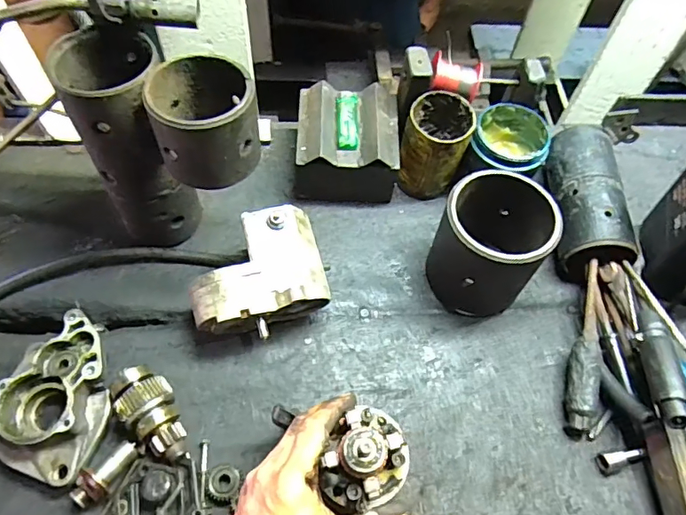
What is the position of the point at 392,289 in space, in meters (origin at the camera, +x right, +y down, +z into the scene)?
(0.058, 0.037, 0.587)

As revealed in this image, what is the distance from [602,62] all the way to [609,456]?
604 mm

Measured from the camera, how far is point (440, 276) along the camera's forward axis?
571 mm

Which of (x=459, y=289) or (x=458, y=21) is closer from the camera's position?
(x=459, y=289)

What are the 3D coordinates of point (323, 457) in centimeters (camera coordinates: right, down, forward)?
(-1.4, 14.4, 36.5)

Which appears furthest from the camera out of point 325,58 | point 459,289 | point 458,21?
point 458,21

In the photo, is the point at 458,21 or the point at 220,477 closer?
the point at 220,477

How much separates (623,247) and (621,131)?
165 millimetres

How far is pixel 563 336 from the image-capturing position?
572mm

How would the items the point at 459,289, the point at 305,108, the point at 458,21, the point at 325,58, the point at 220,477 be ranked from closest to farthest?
1. the point at 220,477
2. the point at 459,289
3. the point at 305,108
4. the point at 325,58
5. the point at 458,21

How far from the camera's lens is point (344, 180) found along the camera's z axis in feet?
1.975

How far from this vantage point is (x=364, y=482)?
0.356 metres

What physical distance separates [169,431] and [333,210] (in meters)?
0.315

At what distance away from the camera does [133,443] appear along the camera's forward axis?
0.483 m

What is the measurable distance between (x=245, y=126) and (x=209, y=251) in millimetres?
209

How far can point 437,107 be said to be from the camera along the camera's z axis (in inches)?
23.86

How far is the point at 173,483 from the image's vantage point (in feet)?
1.518

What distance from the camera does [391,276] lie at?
59.5cm

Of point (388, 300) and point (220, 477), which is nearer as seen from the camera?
point (220, 477)

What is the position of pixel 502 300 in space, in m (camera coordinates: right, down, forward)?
(0.175, 0.047, 0.553)

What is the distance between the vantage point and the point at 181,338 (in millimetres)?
552

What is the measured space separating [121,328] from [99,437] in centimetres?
11.7

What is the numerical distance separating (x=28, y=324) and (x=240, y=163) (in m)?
0.330
